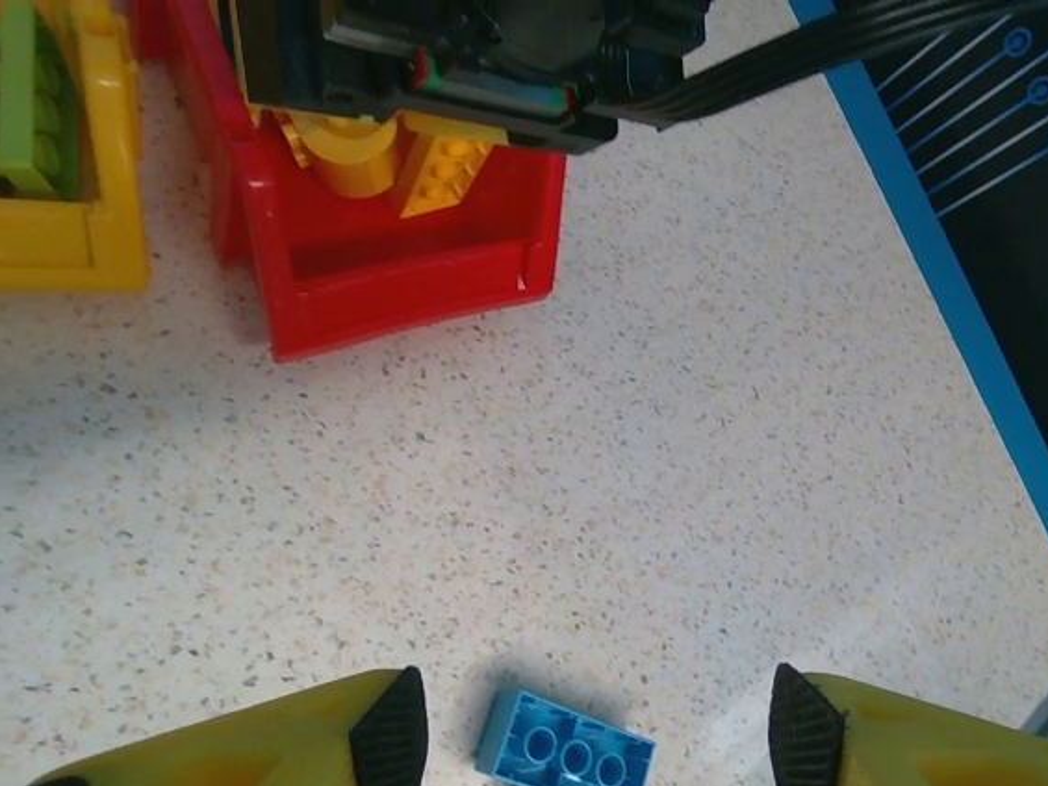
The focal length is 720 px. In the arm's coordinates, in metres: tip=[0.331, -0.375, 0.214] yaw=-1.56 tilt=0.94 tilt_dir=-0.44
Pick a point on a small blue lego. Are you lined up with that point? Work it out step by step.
Small blue lego: pixel (546, 749)
Where the gripper would land, going straight down: (319, 700)
Offset right in the image ≈ 0.081 m
Offset up in the image ≈ -0.017 m
Image right, in the arm's axes = (cos(yaw), sin(yaw)) = (cos(-1.56), sin(-1.56)) = (0.011, -1.000)
Image up, in the arm's axes = (-sin(yaw), cos(yaw)) = (1.000, 0.011)
Move = offset right * image right + offset up * image up = 0.081 * (0.011, -1.000) + (-0.017) * (1.000, 0.011) = (-0.016, -0.081) m
Target = tip + move = (0.331, -0.375) + (-0.016, -0.081) = (0.315, -0.456) m
Length of the move = sqrt((-0.016)^2 + (-0.081)^2) = 0.083 m
Lined up (within 0.02 m)? 0.083 >= 0.02, so no
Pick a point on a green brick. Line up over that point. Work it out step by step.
Green brick: pixel (39, 110)
Where the gripper would land, going straight down: (319, 700)
Offset right in the image ≈ -0.116 m
Offset up in the image ≈ 0.181 m
Image right, in the arm's axes = (cos(yaw), sin(yaw)) = (cos(-1.56), sin(-1.56)) = (0.011, -1.000)
Image up, in the arm's axes = (-sin(yaw), cos(yaw)) = (1.000, 0.011)
Move = offset right * image right + offset up * image up = -0.116 * (0.011, -1.000) + 0.181 * (1.000, 0.011) = (0.180, 0.118) m
Target = tip + move = (0.331, -0.375) + (0.180, 0.118) = (0.511, -0.257) m
Length of the move = sqrt(0.180^2 + 0.118^2) = 0.215 m
Already lined up (within 0.02 m)? 0.215 >= 0.02, so no
